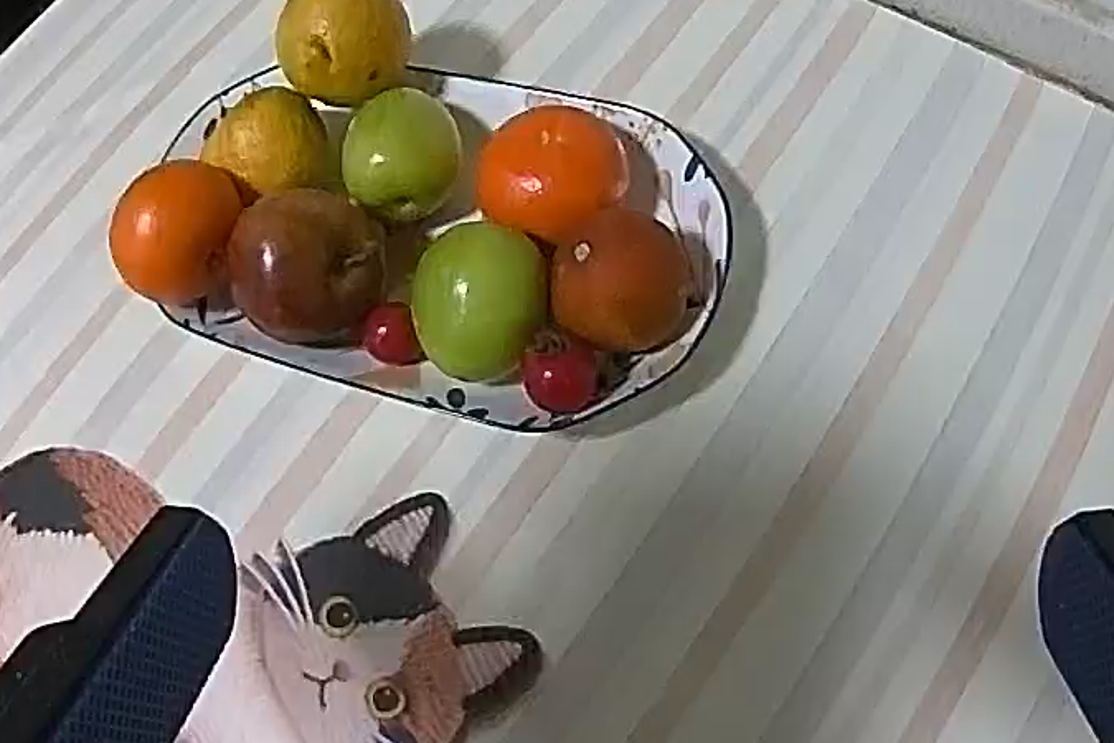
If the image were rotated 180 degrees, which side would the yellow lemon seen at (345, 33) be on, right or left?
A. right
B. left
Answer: A. right
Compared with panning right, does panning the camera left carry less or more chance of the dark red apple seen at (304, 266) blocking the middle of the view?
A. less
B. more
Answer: B. more
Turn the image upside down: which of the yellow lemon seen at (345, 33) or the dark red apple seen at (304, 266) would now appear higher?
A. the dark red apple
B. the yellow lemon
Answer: A. the dark red apple
